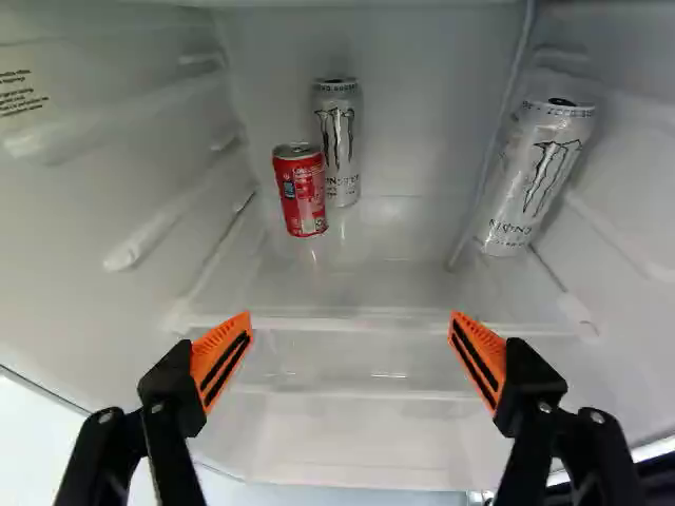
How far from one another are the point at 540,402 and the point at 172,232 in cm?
30.2

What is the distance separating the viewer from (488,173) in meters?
0.386

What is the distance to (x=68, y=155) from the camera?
5.84 inches

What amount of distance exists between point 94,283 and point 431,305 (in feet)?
1.418

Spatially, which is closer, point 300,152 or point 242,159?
point 300,152

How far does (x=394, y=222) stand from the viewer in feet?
1.498

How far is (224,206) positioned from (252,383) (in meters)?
0.261

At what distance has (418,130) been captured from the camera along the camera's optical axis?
0.357 meters

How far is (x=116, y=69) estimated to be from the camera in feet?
0.578

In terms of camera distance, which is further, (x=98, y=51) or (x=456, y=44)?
(x=456, y=44)

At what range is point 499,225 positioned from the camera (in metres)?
0.265

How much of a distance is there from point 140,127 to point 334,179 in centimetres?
20.8

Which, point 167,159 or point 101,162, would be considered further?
point 167,159

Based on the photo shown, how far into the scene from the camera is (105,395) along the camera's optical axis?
0.177 metres

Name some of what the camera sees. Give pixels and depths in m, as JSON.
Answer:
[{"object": "lone silver can", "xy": [535, 174], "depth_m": 0.221}, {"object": "shelf", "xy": [369, 246], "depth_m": 0.497}, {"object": "upright red soda can", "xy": [301, 190], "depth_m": 0.277}]

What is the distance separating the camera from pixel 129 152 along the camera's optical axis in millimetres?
193

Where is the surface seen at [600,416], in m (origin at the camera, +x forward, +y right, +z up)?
(0.098, 0.102, -0.062)

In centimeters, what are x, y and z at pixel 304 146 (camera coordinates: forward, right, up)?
(28.5, -5.0, 13.4)
